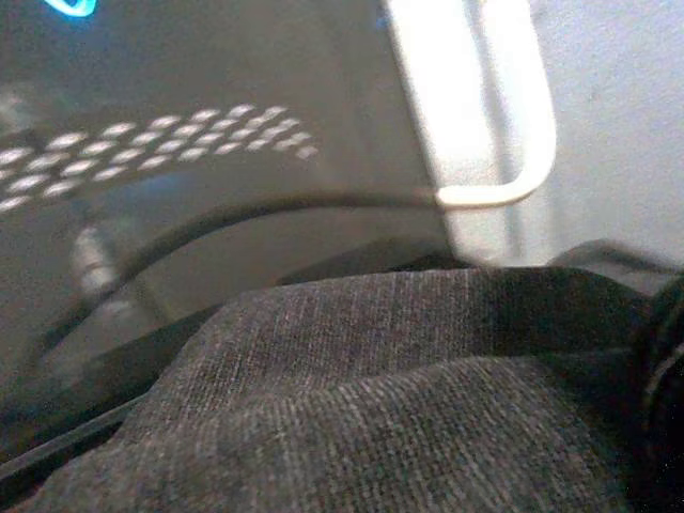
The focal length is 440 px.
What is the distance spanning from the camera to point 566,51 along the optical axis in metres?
0.505

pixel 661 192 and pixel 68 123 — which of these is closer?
pixel 68 123

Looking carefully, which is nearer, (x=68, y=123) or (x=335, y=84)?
(x=68, y=123)

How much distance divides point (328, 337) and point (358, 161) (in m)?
0.203

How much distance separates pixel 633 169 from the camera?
49.2cm

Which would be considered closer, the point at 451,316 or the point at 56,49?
the point at 451,316

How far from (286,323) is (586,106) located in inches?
21.68

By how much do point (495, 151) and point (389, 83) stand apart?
33.8cm

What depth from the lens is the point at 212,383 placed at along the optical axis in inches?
3.13

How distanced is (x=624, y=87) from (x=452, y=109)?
182 mm

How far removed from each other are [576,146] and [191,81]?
0.483 metres

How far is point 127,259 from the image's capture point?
0.745 feet

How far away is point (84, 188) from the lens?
8.39 inches

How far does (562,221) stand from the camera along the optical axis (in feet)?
1.771

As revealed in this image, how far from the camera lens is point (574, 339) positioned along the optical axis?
8.4 centimetres

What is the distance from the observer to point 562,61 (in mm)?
514

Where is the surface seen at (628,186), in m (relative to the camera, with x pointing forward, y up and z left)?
(0.502, 0.080, -0.327)

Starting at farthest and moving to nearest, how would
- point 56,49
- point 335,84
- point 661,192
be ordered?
point 661,192 > point 335,84 > point 56,49

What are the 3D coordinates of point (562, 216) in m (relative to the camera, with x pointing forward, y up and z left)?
(0.539, 0.049, -0.267)

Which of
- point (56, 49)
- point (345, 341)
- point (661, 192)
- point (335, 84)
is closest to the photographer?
point (345, 341)

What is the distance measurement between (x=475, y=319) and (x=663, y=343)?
0.032 metres

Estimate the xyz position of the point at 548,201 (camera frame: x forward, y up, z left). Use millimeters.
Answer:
(525, 66, -244)

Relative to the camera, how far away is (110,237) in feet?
0.729
